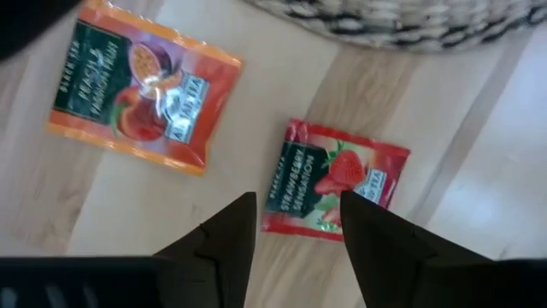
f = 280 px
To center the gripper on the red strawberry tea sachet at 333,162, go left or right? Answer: right
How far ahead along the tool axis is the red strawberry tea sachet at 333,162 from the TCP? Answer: Roughly 5 cm.
